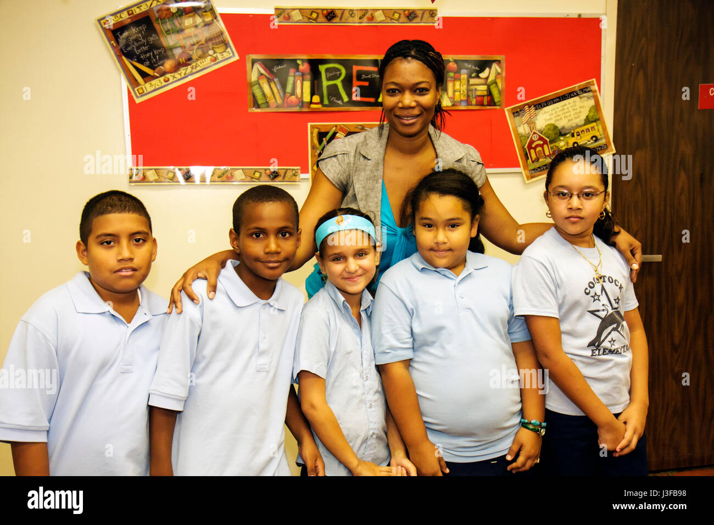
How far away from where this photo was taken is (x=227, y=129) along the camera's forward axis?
2113 millimetres

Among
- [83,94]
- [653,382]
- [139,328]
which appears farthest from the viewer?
[653,382]

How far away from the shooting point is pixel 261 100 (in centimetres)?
211

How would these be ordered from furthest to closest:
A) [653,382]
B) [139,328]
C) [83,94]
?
[653,382], [83,94], [139,328]

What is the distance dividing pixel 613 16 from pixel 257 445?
247cm

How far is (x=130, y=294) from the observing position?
1.26m

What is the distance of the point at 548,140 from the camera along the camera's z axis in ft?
7.47

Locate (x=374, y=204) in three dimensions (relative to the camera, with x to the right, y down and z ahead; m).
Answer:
(0.06, -0.18, 1.46)

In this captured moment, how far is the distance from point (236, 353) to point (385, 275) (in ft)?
1.51

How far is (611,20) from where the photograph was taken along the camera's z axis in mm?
2254

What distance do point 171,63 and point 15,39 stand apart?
25.5 inches

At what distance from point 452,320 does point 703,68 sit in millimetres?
2147

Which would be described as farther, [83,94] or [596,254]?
[83,94]

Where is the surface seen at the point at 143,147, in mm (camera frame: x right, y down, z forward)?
(-955, -515, 2086)

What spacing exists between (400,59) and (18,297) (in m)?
1.95

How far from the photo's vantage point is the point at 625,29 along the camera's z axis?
2262mm

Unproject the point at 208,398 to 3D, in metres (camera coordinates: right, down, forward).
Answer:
(-0.38, 0.35, 1.20)

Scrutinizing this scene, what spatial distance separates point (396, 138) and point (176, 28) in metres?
1.26

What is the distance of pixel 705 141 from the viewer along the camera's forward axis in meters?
2.37

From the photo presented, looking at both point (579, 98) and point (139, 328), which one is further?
point (579, 98)

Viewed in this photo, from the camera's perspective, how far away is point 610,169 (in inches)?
91.4

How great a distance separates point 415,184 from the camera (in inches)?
58.7
